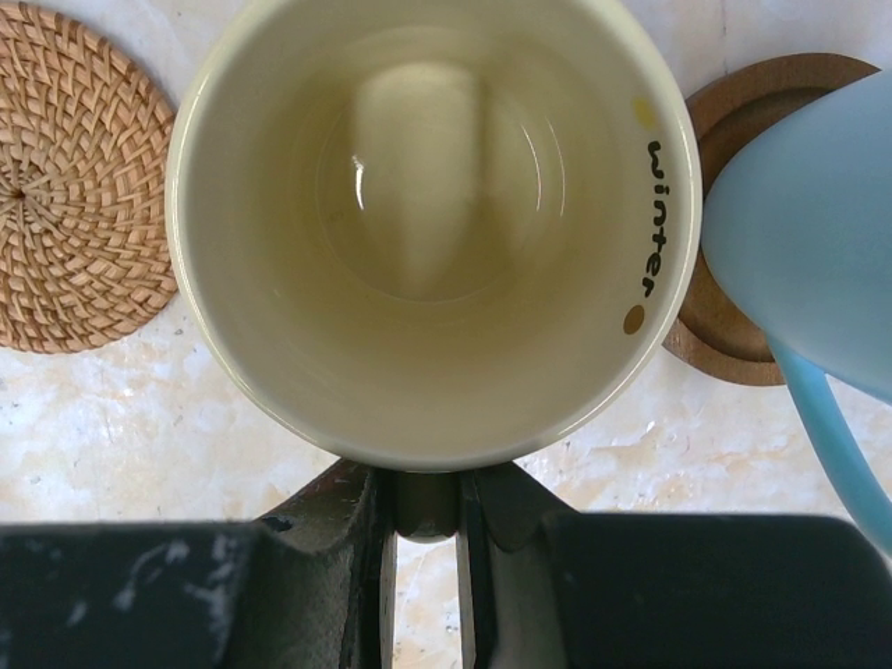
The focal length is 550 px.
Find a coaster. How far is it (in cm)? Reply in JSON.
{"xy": [85, 119], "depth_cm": 16.7}
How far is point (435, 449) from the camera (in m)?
0.097
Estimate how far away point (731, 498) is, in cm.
21.7
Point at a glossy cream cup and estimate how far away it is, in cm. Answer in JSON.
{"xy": [435, 198], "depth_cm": 15.8}
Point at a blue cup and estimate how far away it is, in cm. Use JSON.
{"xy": [797, 215], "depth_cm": 12.4}
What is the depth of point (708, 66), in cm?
17.7
